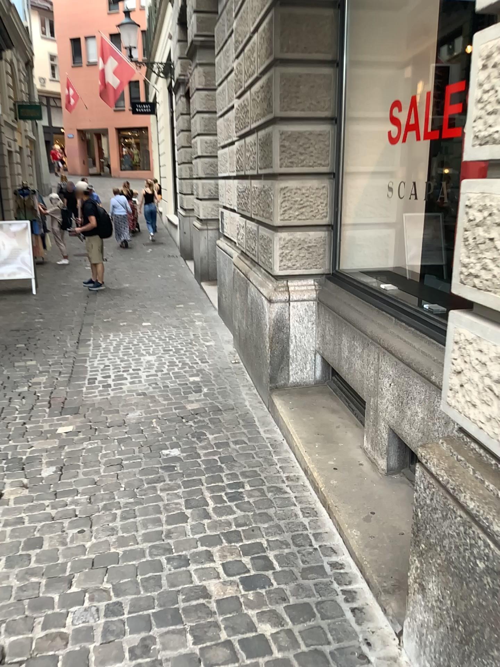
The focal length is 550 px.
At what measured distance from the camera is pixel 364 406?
2.95 metres

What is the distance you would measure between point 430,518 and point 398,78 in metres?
2.88

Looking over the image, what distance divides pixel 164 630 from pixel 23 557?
72 cm

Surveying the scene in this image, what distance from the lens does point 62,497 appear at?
2.64 metres

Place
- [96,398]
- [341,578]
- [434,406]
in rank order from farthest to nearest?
[96,398]
[434,406]
[341,578]

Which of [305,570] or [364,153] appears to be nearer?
[305,570]

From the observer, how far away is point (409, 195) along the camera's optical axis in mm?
3678

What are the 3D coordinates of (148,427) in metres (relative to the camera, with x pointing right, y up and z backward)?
(-0.63, -0.64, -3.48)

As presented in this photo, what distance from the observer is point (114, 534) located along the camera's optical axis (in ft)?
7.65

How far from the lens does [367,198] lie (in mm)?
3598

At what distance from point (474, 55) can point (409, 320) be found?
1.51 metres

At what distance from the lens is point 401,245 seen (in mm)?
3773

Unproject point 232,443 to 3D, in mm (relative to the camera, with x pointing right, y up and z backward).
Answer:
(-100, -679, -3219)

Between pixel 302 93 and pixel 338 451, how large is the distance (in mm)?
2082

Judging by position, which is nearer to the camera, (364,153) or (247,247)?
(364,153)

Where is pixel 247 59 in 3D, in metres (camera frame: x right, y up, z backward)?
(-0.01, 1.88, -3.91)

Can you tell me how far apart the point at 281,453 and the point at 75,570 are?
130 centimetres

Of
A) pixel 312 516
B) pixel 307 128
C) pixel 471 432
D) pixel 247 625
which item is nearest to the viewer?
pixel 471 432

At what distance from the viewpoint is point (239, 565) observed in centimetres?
212

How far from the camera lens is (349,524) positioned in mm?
2295

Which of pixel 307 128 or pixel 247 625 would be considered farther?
pixel 307 128

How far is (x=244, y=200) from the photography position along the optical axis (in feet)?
13.6

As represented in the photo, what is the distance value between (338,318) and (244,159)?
147 centimetres
